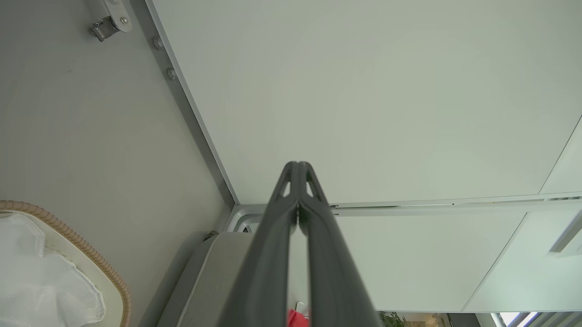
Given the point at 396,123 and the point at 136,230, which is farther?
the point at 396,123

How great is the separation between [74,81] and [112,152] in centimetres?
16.5

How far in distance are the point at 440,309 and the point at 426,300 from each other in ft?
0.40

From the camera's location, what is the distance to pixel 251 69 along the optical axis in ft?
2.03

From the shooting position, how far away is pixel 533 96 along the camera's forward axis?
54.2cm

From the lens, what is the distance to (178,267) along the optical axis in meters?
0.69

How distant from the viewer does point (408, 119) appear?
0.64m

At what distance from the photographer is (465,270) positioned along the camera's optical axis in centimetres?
104.2

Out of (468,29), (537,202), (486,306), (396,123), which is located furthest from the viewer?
(486,306)

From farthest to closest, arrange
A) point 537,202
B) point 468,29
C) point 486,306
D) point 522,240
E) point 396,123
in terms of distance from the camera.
point 486,306
point 522,240
point 537,202
point 396,123
point 468,29

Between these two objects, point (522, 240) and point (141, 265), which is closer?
point (141, 265)

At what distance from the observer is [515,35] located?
474 mm

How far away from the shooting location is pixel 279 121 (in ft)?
2.32

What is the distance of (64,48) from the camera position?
0.42m

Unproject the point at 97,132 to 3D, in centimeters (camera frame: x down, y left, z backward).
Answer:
(-5.2, 42.9, -47.7)

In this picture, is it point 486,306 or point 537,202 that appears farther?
point 486,306

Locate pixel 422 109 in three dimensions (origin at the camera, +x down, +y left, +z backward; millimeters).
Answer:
(-131, -366, -614)

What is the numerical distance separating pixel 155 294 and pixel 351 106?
0.76 m

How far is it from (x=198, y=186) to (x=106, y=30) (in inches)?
20.92

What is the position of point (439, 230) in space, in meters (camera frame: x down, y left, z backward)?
(0.304, -0.610, -0.897)

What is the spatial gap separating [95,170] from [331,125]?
0.61 meters

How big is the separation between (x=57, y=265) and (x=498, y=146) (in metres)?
1.04

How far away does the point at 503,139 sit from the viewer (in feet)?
2.06
